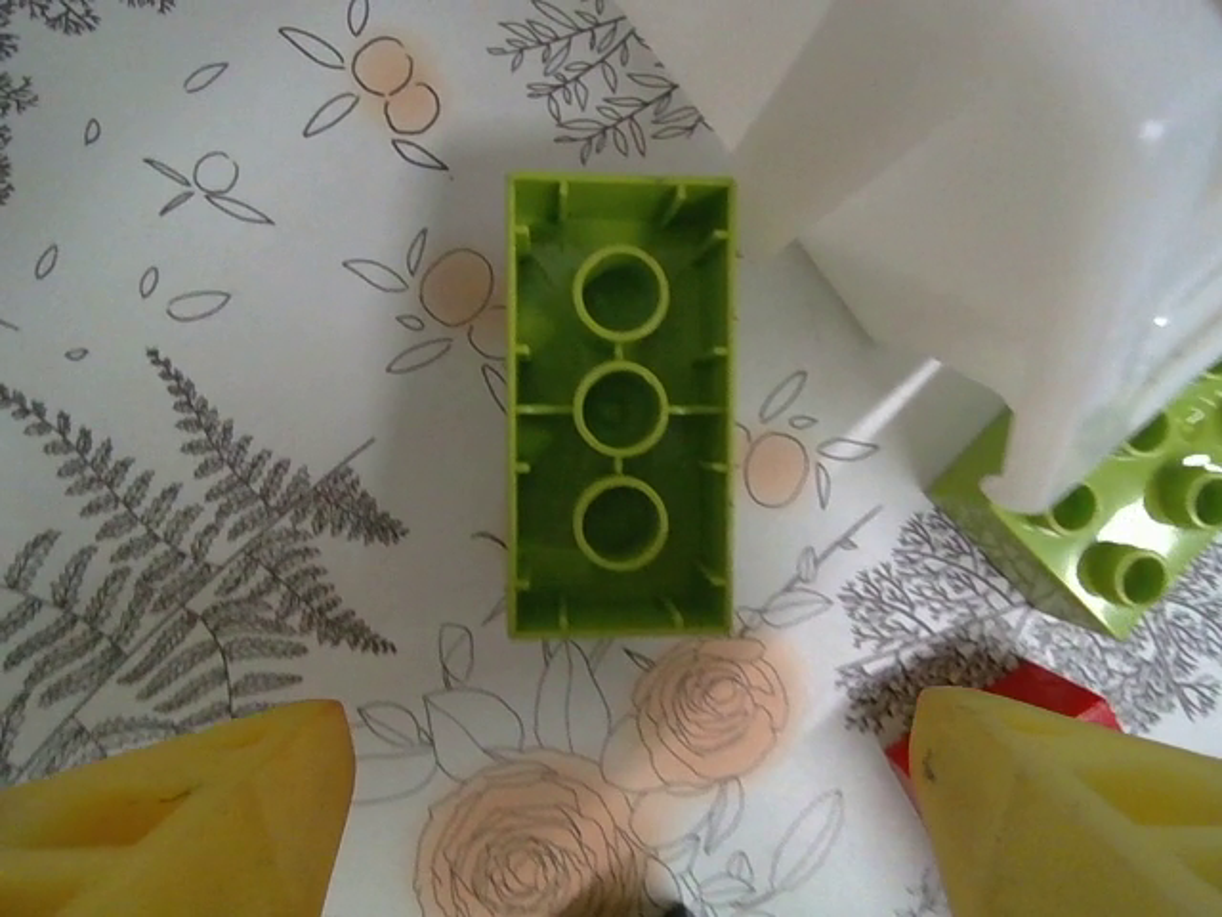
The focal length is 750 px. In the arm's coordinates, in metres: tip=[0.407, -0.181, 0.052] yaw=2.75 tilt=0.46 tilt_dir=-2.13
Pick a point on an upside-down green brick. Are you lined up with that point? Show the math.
Upside-down green brick: at (621, 405)
Where the gripper would land: (614, 662)
Gap right in the picture ≈ 0.001 m
Gap up in the picture ≈ 0.043 m
Picture right, in the arm's axes = (cos(yaw), sin(yaw)) = (cos(2.75), sin(2.75)) = (-0.924, 0.382)
Picture up, in the arm's axes = (-sin(yaw), cos(yaw)) = (-0.382, -0.924)
Move = gap right * picture right + gap up * picture up = 0.001 * (-0.924, 0.382) + 0.043 * (-0.382, -0.924) = (-0.017, -0.039) m
New position = tip + move = (0.407, -0.181) + (-0.017, -0.039) = (0.390, -0.220) m
Distance to move = sqrt((-0.017)^2 + (-0.039)^2) = 0.043 m
Lined up (within 0.02 m)? 0.043 >= 0.02, so no
